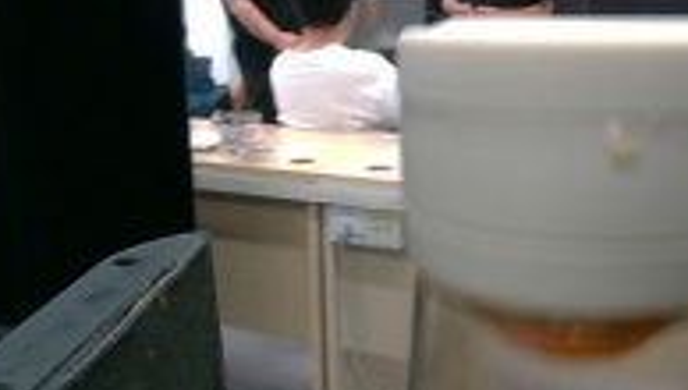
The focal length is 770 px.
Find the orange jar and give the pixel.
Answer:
(579, 324)

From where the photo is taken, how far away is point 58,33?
142.5cm

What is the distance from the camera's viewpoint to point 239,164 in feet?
5.809

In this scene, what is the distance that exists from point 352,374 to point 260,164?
21.39 inches

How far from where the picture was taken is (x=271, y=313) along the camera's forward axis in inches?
73.68

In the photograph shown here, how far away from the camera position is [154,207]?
1.435m

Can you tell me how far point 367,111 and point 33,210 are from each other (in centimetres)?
100.1

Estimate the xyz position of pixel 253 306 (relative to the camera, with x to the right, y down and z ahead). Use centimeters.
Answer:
(-20.7, 26.8, 189.1)

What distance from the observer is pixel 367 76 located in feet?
7.263

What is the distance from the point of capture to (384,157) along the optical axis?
71.08 inches

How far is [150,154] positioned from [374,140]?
73.9 cm

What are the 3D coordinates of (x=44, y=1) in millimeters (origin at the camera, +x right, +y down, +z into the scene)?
(-499, -327, 1421)

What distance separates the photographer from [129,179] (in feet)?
4.725

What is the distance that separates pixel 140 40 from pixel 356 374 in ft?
3.051

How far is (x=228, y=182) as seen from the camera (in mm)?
1765
